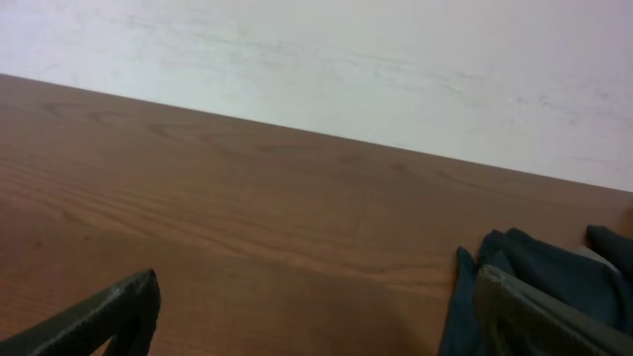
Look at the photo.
**What is the lateral distance, with direction, from the gripper tips to the navy cloth near 572,277, in m?**
Right by 0.269 m

**Along the tool's pointing axis, how far past the tip is the navy cloth near 572,277, in m?**
About 0.189 m

